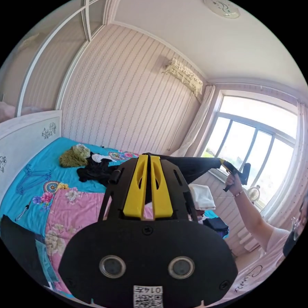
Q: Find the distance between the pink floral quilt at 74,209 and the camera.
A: 56.7 cm
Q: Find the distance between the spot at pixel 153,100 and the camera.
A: 207.9 cm
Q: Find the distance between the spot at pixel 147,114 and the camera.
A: 217.1 cm
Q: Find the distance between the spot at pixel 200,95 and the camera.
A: 244.9 cm
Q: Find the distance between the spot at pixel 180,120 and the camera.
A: 260.4 cm
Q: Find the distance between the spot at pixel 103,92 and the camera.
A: 157.9 cm
